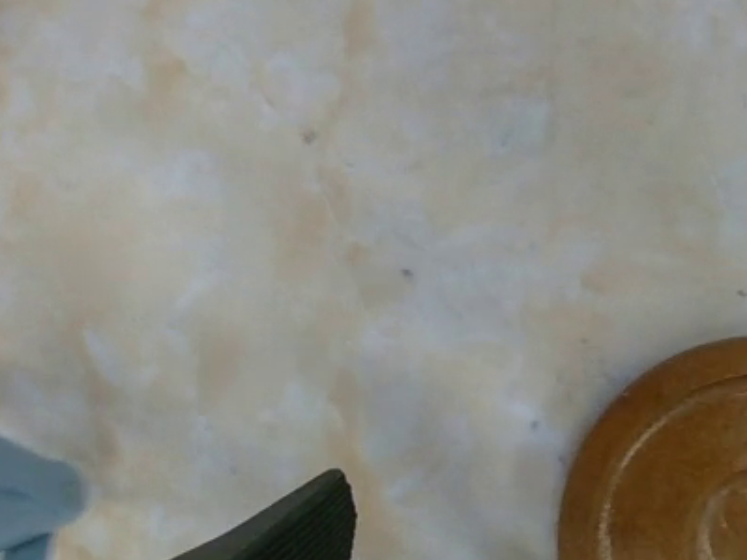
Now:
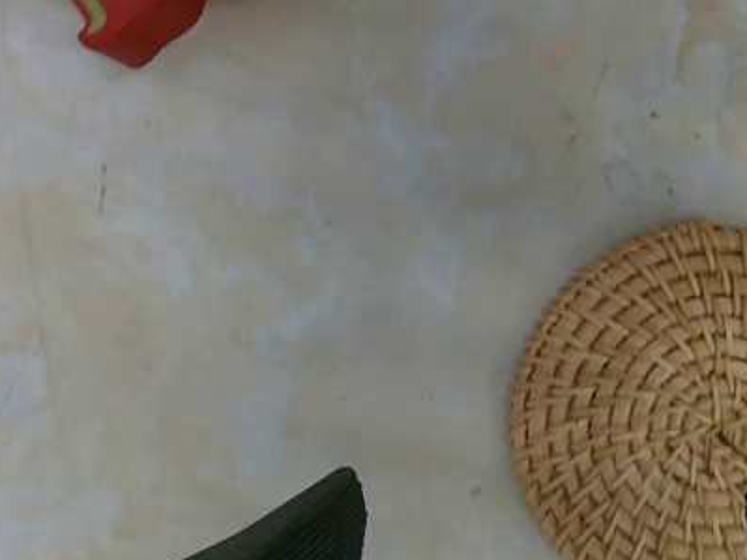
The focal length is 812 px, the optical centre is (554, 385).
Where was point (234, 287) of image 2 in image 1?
out of view
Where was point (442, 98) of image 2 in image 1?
out of view
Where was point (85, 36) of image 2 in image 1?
out of view
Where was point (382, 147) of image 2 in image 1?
out of view
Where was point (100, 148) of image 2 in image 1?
out of view
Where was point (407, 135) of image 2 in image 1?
out of view
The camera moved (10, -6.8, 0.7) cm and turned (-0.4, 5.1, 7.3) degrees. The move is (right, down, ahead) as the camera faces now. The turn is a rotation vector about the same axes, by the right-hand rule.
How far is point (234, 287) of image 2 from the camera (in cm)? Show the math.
In image 1: out of view, so can't triangulate
Depth by eye ≈ 20.1 cm
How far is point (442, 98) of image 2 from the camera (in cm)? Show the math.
In image 1: out of view, so can't triangulate
Depth by eye ≈ 19.3 cm
